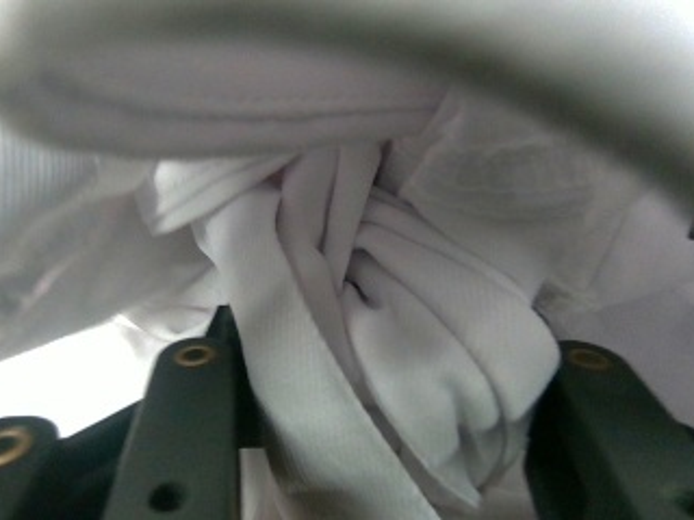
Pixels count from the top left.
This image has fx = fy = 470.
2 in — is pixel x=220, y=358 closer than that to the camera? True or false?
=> False
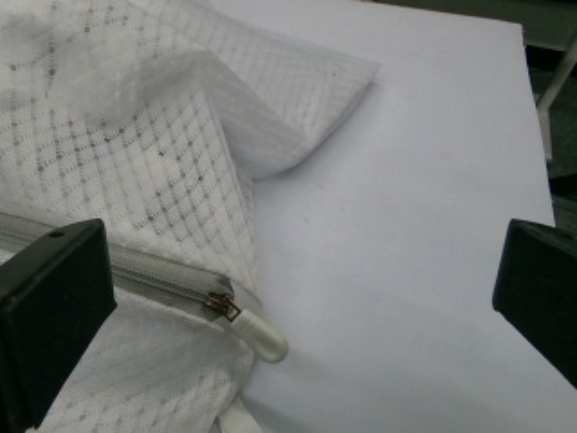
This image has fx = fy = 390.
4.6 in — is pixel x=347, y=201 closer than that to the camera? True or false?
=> False
